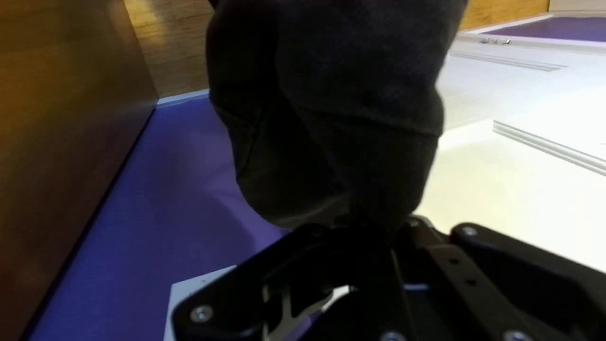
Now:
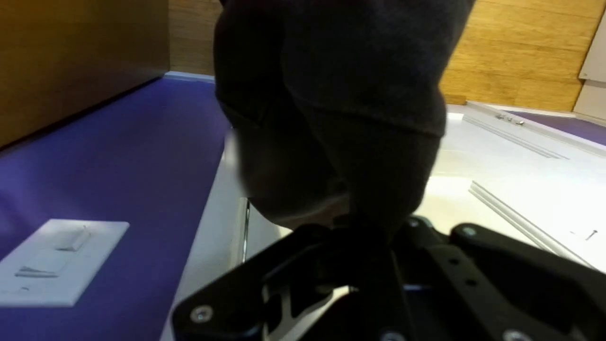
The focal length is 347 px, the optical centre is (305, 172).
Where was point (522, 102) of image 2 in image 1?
[499, 18]
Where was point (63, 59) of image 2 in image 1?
[89, 131]
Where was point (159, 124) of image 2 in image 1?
[189, 159]
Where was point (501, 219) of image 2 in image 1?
[535, 151]
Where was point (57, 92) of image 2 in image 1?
[95, 164]
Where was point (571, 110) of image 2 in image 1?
[546, 10]
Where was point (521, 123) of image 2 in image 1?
[508, 42]
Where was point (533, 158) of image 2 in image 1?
[535, 77]
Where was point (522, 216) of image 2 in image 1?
[553, 142]
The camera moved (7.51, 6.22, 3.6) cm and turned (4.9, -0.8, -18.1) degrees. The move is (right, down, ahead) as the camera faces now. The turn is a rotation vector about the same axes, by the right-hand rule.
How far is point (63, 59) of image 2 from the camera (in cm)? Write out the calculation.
Same point in image 1: (89, 131)
Lens distortion: small
Corrected for the turn = (89, 131) rotated by (-4.9, 0.8, 18.1) degrees = (117, 98)
Shift in x = 117 - 63 = 54 px
Pixels from centre = 117 - 305 = -188 px
Depth = (focal length * move right - pixels from centre * move ahead) / shift = (347 * 7.51 - (-188) * 3.6) / 54 = (2605.97 - (-676.8)) / 54 = 3282.77 / 54 = 60.8 cm
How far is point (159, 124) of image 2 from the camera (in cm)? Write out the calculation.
Same point in image 1: (189, 159)
Lens distortion: small
Corrected for the turn = (189, 159) rotated by (-4.9, 0.8, 18.1) degrees = (200, 154)
Shift in x = 200 - 159 = 41 px
Pixels from centre = 200 - 305 = -105 px
Depth = (focal length * move right - pixels from centre * move ahead) / shift = (347 * 7.51 - (-105) * 3.6) / 41 = (2605.97 - (-378)) / 41 = 2983.97 / 41 = 72.8 cm
